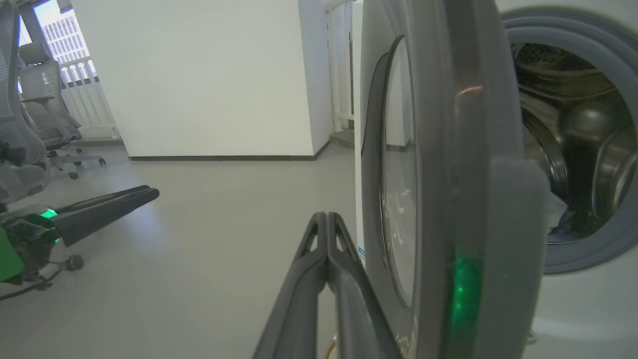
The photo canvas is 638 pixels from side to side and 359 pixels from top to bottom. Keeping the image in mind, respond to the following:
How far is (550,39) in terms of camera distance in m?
0.24

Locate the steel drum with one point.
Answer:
[573,129]

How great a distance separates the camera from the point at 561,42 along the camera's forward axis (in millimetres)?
230

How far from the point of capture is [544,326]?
303 millimetres
